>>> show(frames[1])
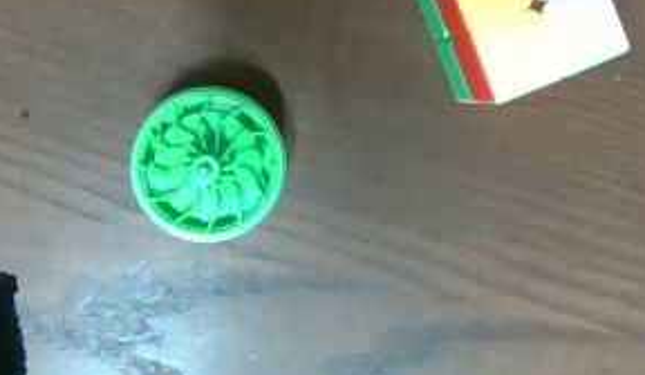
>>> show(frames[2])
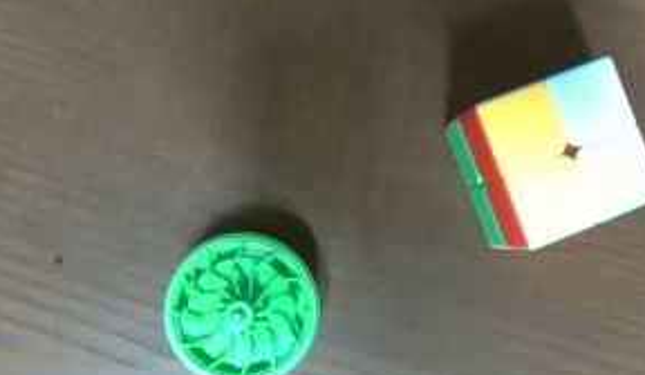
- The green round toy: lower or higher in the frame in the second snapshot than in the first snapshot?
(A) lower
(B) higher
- (A) lower
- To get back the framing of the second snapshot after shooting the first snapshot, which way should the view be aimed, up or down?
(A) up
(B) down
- (A) up
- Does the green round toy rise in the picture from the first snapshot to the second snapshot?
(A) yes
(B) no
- (B) no
